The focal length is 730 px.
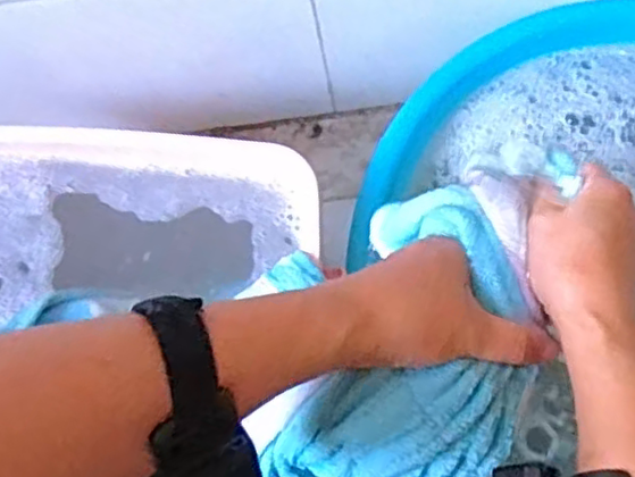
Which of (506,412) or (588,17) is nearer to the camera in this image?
(506,412)

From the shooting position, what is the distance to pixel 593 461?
0.324 m

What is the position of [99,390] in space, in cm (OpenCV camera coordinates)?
(-7.9, 5.5, 29.6)

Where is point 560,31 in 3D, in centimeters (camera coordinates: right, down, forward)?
(27.0, -23.0, 76.8)

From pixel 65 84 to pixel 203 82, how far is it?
147 mm

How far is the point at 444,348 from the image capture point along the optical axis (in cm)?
38.1

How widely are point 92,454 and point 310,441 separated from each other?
15.0 cm

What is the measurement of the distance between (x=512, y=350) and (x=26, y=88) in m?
0.660

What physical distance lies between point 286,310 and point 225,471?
0.086m

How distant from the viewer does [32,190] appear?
0.729m

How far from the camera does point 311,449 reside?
0.422 metres

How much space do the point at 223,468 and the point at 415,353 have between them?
10.5 cm

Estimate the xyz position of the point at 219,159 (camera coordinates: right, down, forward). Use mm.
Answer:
(-91, -77, 722)

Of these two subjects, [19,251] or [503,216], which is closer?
[503,216]

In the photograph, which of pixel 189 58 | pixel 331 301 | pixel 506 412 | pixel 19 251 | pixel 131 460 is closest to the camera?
pixel 131 460

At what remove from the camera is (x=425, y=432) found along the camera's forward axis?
0.389 m

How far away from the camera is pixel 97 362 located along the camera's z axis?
0.977 ft

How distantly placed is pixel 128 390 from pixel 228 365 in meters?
0.043

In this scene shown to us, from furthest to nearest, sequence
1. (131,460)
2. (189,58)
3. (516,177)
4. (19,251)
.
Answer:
(189,58), (19,251), (516,177), (131,460)

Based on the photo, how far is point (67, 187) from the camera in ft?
2.392

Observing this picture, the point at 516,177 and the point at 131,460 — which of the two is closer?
the point at 131,460

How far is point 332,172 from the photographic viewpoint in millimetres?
903

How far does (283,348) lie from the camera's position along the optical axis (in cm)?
34.3
